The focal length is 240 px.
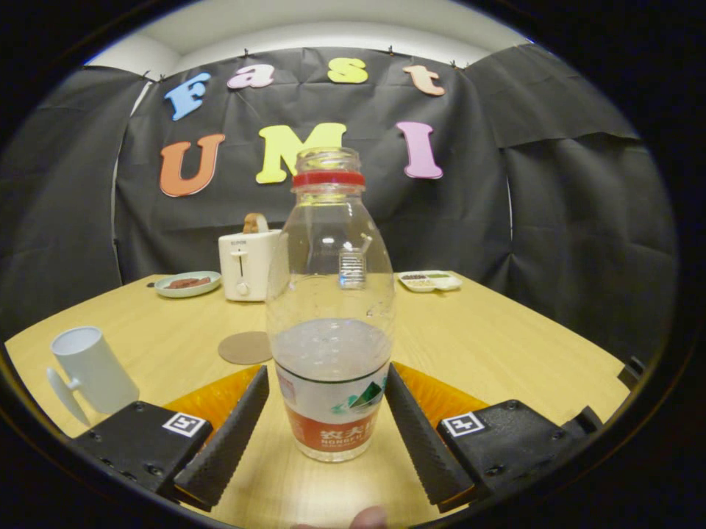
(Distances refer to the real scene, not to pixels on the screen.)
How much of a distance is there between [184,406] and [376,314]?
0.106 meters

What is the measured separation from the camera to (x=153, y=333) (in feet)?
1.004

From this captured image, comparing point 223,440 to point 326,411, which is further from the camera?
point 326,411

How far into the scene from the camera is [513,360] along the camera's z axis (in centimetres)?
25.9

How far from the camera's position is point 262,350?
30.3 cm

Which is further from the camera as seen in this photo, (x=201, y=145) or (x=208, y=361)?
(x=201, y=145)

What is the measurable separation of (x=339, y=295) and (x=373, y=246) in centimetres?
2.9

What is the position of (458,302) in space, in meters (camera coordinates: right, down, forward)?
(0.223, 0.088, 0.467)

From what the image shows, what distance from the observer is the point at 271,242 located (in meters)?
0.505

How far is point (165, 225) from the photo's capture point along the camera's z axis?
2.466ft

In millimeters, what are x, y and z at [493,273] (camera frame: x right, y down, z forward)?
(588, 37, 886)

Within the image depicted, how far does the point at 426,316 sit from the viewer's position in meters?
0.415

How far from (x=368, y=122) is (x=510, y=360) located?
3.175ft

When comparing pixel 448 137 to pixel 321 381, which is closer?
pixel 321 381

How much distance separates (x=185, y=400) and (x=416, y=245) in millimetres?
849

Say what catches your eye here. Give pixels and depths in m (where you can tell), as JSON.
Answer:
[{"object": "white toaster", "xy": [245, 265], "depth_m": 0.469}, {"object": "wooden table", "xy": [510, 346], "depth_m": 0.293}, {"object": "green plate", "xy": [189, 284]}, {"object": "clear plastic bottle", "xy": [330, 309]}, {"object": "round brown coaster", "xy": [245, 346], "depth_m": 0.307}, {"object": "white cup", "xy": [95, 367]}]

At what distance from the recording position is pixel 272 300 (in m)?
0.108

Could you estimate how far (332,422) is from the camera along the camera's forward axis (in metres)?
0.107
